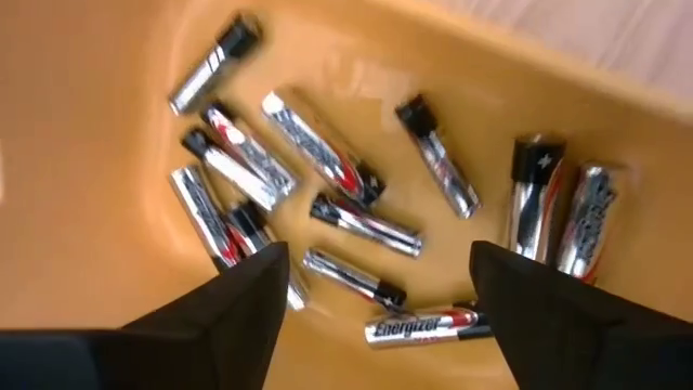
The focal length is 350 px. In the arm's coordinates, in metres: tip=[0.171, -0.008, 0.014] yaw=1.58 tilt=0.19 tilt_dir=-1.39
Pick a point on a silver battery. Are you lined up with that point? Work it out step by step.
Silver battery: pixel (600, 183)
Going straight down, the gripper lands at: (388, 224)
Error right in the picture ~ 0.068 m
Error up in the picture ~ 0.020 m
Picture right, in the arm's axes = (cos(yaw), sin(yaw)) = (cos(1.58), sin(1.58)) = (-0.009, 1.000)
Picture up, in the arm's axes = (-sin(yaw), cos(yaw)) = (-1.000, -0.009)
Move = error right * picture right + error up * picture up = 0.068 * (-0.009, 1.000) + 0.020 * (-1.000, -0.009) = (-0.021, 0.068) m
Target = tip + move = (0.171, -0.008) + (-0.021, 0.068) = (0.150, 0.060) m
Length of the move = sqrt((-0.021)**2 + 0.068**2) = 0.071 m
Lined up (within 0.02 m)? 0.071 >= 0.02, so no
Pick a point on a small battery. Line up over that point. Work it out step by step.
Small battery: pixel (381, 291)
Going straight down, the gripper lands at: (388, 224)
Error right in the picture ~ -0.002 m
Error up in the picture ~ -0.029 m
Picture right, in the arm's axes = (cos(yaw), sin(yaw)) = (cos(1.58), sin(1.58)) = (-0.009, 1.000)
Picture up, in the arm's axes = (-sin(yaw), cos(yaw)) = (-1.000, -0.009)
Move = error right * picture right + error up * picture up = -0.002 * (-0.009, 1.000) + (-0.029) * (-1.000, -0.009) = (0.029, -0.002) m
Target = tip + move = (0.171, -0.008) + (0.029, -0.002) = (0.200, -0.010) m
Length of the move = sqrt(0.029**2 + (-0.002)**2) = 0.029 m
Lined up already (within 0.02 m)? 0.029 >= 0.02, so no
